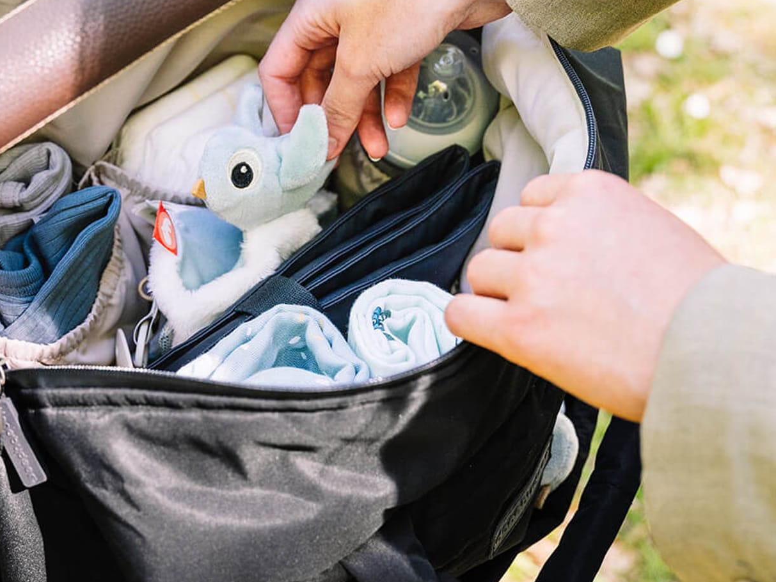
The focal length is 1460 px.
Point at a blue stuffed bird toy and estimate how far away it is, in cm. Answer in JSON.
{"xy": [238, 215], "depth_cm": 71.8}
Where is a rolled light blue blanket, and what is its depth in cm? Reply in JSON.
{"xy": [283, 353], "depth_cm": 66.6}
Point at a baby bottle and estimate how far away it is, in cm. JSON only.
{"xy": [428, 120], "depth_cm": 76.2}
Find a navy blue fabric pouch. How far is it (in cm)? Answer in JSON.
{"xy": [373, 245], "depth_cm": 70.9}
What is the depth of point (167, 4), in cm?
57.0
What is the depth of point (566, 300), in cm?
56.1
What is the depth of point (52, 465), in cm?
62.3
